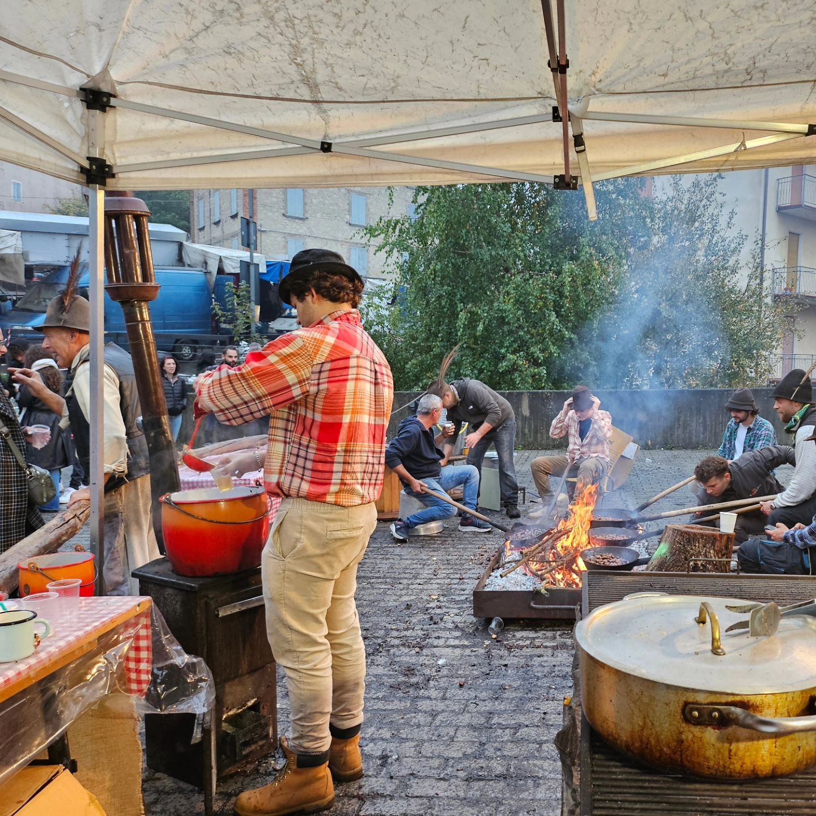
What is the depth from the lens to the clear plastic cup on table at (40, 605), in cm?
282.4
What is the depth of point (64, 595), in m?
2.99
